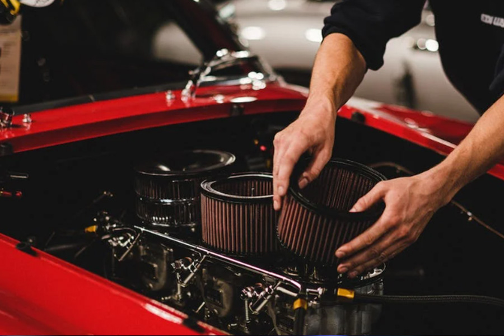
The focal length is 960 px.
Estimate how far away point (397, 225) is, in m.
1.260
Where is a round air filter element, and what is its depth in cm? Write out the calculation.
Position in the image: (327, 210)
Opposite edges: (291, 251), (367, 167)
Apparent size = √((367 − 291)² + (251 − 167)²) = 113 px
Real size ≈ 15.5 cm
Distance from the camera = focal length × real size / apparent size = 960 × 15.5 / 113 = 131.7 cm
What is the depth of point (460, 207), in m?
1.617
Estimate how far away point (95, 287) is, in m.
1.262
